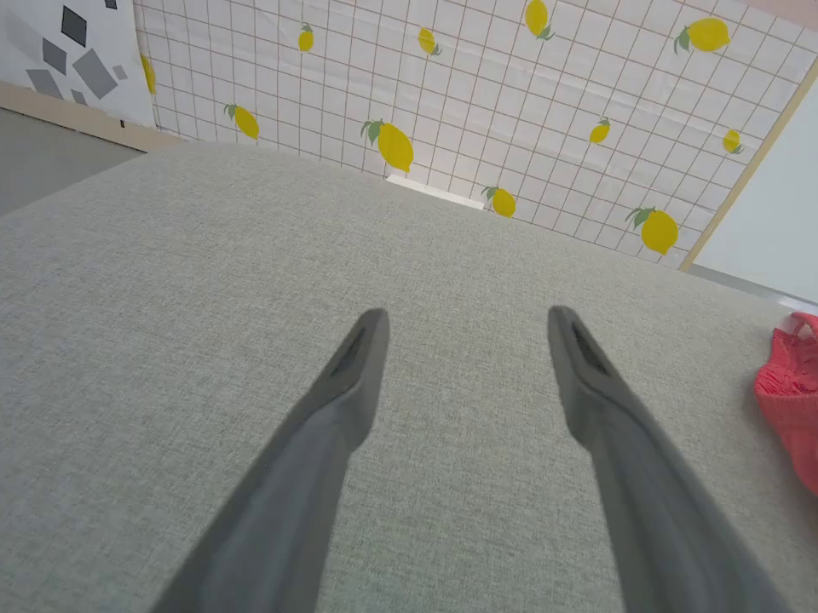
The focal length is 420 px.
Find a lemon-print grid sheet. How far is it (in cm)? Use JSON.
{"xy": [584, 111], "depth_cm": 78.0}
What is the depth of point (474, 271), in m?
0.31
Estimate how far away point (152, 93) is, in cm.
92.2
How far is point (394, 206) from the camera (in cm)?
37.0
